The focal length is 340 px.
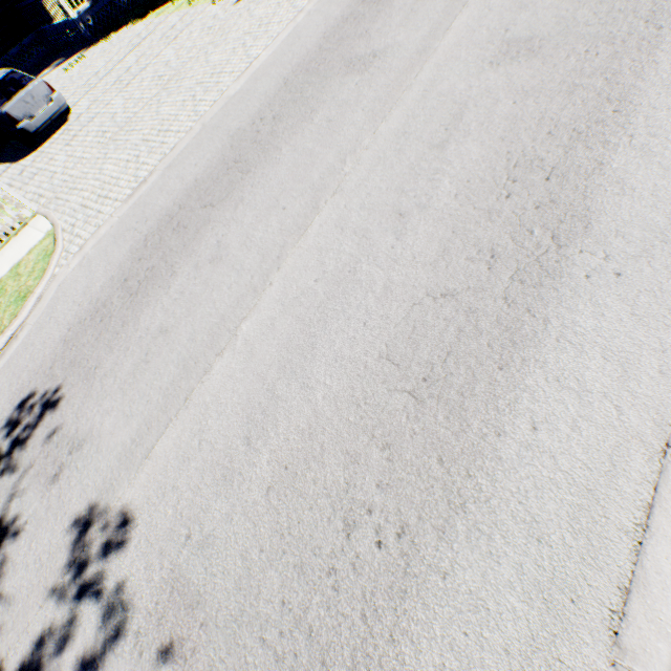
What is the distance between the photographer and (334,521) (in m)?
2.80

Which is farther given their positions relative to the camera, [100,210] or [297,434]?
[100,210]

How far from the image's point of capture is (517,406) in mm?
2746

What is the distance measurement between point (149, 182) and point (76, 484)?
583 centimetres

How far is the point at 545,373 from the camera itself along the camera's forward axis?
2.79 meters

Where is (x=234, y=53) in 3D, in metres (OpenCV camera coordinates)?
(-2.62, -7.28, 8.67)

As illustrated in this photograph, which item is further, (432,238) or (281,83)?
(281,83)

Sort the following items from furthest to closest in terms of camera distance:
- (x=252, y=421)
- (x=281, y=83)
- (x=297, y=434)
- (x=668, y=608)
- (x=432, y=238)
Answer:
(x=281, y=83) → (x=432, y=238) → (x=252, y=421) → (x=297, y=434) → (x=668, y=608)

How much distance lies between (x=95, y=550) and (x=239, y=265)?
11.8 feet

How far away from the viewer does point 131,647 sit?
9.46 ft

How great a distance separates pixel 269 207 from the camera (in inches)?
202

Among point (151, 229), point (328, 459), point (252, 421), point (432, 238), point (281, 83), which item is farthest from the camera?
point (281, 83)

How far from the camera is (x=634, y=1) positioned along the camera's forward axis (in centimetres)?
453

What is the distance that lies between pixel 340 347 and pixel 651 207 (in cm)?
323

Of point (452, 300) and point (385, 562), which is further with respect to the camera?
point (452, 300)

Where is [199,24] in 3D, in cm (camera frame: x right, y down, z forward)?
(-462, -1057, 1141)

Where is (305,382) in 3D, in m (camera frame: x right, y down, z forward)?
(-0.31, 0.49, 3.51)

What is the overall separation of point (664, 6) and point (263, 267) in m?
6.15

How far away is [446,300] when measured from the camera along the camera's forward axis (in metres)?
3.40

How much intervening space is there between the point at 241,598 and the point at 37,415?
13.5ft

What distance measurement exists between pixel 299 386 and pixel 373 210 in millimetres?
2477

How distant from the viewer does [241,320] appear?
423 cm

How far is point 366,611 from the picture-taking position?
2455mm
